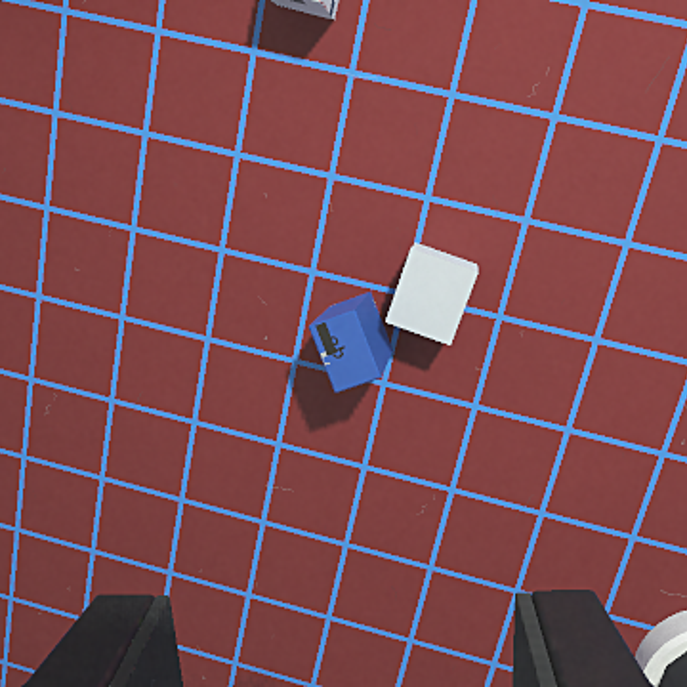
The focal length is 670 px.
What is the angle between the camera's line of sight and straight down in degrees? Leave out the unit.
17
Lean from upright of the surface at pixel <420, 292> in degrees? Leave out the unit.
90
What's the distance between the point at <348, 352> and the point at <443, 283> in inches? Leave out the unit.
2
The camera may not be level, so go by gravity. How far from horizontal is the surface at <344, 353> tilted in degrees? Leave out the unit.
0
